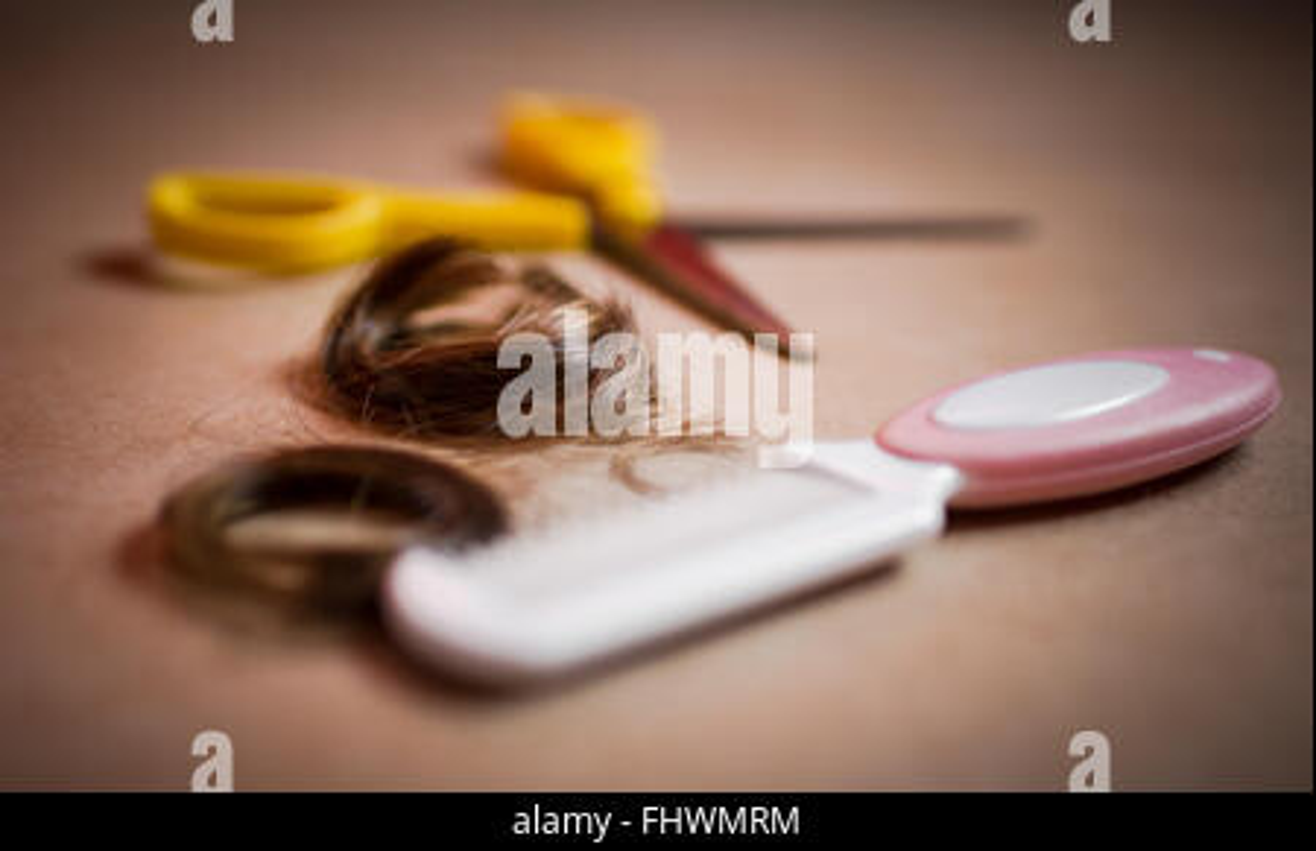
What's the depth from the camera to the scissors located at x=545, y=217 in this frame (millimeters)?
Approximately 393 mm.

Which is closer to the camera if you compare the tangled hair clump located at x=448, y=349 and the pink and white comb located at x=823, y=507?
The pink and white comb.

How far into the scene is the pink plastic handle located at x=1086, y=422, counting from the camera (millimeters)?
Approximately 287 mm.

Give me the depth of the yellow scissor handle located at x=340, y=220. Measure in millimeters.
Approximately 376 mm.

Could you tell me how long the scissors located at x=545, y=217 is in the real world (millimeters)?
Approximately 172 mm.

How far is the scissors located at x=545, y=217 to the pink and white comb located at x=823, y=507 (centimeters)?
Approximately 14.1 cm.

